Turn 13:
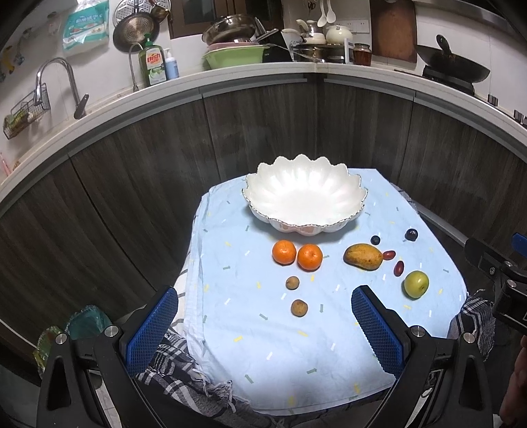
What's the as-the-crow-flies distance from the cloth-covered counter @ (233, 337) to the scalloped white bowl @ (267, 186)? I'd say 376 millimetres.
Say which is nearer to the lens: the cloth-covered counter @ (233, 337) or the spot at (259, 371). The spot at (259, 371) is in front.
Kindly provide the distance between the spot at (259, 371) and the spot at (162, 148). I'd say 557 millimetres.
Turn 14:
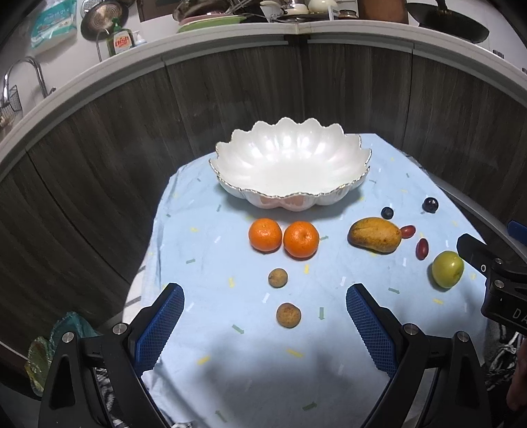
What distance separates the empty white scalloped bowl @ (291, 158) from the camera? I'd say 446 millimetres.
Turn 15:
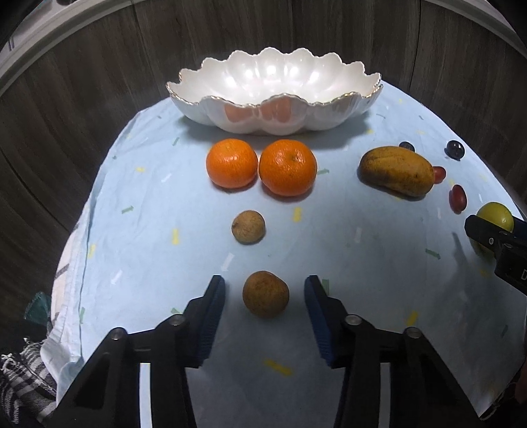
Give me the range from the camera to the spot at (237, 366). It's about 96 millimetres away.
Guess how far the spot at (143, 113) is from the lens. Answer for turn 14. The camera is 407 millimetres from the spot at (143, 113).
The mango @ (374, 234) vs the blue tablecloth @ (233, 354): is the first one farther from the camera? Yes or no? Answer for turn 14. Yes
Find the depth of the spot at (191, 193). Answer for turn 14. 400 millimetres, roughly.
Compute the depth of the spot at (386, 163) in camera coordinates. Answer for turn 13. It's about 602 millimetres away.
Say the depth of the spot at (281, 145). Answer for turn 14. About 460 millimetres from the camera.
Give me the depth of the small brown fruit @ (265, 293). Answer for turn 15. 106 millimetres.
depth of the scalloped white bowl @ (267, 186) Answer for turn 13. That's 547 millimetres.
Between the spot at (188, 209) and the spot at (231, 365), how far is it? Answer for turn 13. Estimated: 513 millimetres.
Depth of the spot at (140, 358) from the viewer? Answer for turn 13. Around 59 millimetres.
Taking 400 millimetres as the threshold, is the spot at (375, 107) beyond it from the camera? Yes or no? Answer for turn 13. Yes
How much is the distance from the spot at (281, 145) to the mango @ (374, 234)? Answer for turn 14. Around 298 millimetres, point to point.
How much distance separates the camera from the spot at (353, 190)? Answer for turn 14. Its depth is about 353 millimetres.
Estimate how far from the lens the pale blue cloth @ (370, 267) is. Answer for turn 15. Roughly 128 millimetres from the viewpoint.
